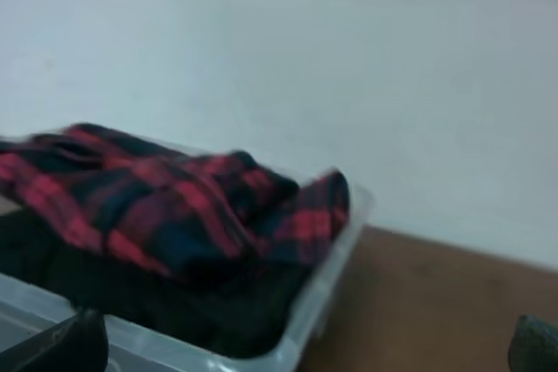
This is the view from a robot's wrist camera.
Operator: How far must you still advance to be level with the plaid cloth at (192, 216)?
Robot: 159 millimetres
Operator: What is the distance between the camera and the dark garment at (226, 318)?
Robot: 239 millimetres
Operator: Relative to my fingertips, how far to the side is the plaid cloth?
Robot: left: 74 millimetres
